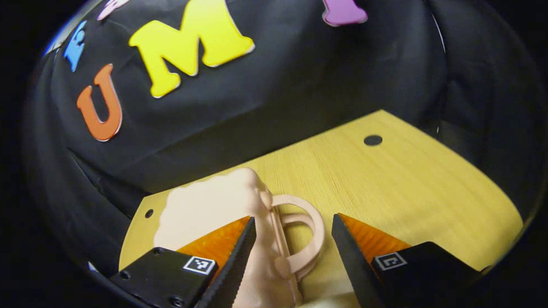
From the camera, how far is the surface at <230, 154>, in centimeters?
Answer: The distance from the camera to the surface at <230, 154> is 54.2 centimeters.
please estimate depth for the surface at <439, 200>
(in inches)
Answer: In this image, the depth of the surface at <439, 200> is roughly 7.4 inches.
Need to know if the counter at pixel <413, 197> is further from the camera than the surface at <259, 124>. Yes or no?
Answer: no
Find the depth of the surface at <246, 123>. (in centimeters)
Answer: The surface at <246, 123> appears at a camera distance of 49.0 centimeters.
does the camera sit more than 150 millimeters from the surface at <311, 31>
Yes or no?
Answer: yes
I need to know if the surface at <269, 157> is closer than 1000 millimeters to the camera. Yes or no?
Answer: yes
